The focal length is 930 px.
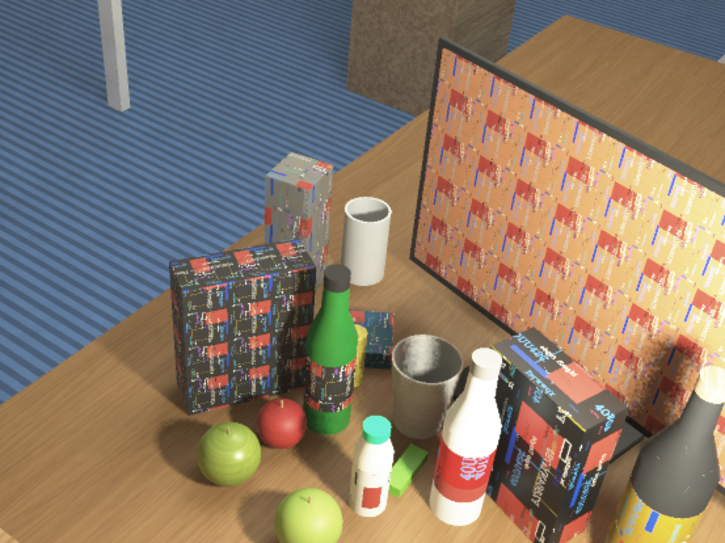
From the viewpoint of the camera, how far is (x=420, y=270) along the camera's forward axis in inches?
55.97

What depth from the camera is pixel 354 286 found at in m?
1.379

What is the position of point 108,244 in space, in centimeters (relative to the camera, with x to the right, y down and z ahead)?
(-67.9, -7.2, 248.1)

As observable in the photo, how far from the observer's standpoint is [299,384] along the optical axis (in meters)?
1.198

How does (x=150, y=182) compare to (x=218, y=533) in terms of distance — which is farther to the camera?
(x=150, y=182)

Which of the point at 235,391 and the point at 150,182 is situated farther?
the point at 150,182

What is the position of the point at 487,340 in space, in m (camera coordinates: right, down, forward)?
(0.174, 0.096, 1.308)

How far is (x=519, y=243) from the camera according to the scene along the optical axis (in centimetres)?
112.9

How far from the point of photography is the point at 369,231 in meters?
1.321

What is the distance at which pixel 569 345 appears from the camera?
44.28 inches

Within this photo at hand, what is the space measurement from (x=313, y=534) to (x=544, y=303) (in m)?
0.394

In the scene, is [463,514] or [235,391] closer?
[463,514]

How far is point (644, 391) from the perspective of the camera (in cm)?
105.7

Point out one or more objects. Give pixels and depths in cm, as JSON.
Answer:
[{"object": "mug", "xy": [366, 239], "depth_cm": 133.0}, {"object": "monitor", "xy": [597, 252], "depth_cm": 103.8}, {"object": "bottle", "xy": [666, 492], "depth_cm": 88.5}]

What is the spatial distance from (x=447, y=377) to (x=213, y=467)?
0.308m

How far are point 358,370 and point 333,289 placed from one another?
0.205 meters

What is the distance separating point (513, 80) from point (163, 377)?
22.55 inches

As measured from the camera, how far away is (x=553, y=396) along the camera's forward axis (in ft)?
3.094
